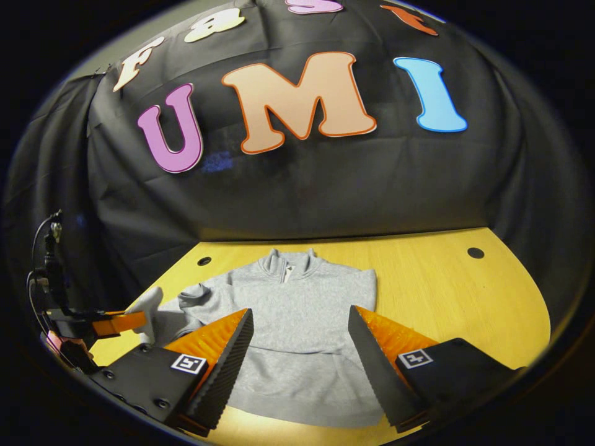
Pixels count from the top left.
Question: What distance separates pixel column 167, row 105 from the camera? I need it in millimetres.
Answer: around 410 mm

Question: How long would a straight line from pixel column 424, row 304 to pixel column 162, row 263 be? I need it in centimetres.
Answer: around 91.6 cm

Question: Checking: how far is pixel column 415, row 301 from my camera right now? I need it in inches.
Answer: around 12.2 in

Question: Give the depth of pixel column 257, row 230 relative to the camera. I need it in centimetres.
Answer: around 63.0 cm

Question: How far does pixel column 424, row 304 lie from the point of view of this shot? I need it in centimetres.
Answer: around 29.4 cm

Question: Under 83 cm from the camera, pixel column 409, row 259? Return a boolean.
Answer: true

